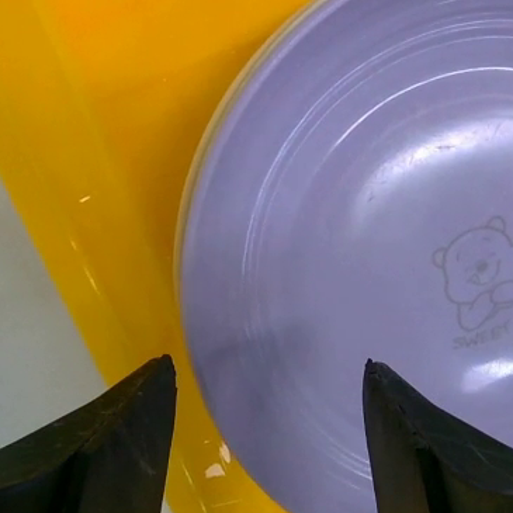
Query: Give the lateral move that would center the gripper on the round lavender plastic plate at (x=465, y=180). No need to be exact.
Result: Right: 6 centimeters.
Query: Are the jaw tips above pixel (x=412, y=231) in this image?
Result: No.
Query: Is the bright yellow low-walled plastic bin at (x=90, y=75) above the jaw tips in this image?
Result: Yes.
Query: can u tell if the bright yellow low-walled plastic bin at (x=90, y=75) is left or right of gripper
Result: Left.
